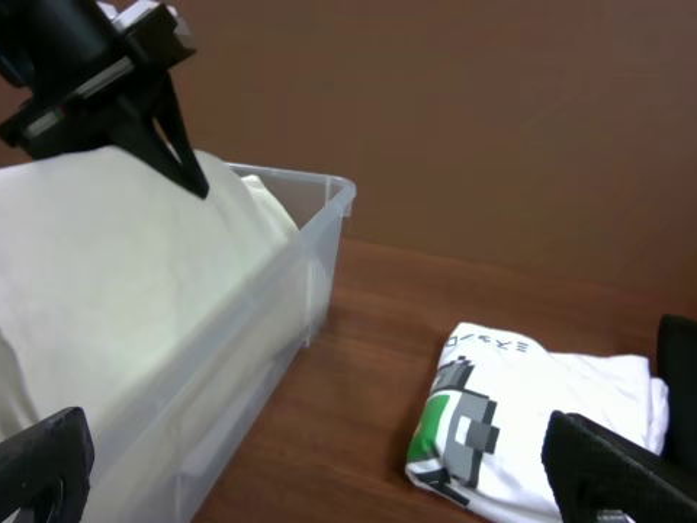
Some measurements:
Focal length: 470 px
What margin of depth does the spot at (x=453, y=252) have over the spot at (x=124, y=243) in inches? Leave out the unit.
16.0
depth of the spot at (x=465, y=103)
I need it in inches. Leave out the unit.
21.5
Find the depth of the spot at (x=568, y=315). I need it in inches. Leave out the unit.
20.2
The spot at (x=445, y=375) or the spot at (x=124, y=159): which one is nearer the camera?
spot at (x=124, y=159)
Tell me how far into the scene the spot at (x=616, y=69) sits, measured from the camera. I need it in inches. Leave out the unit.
19.3
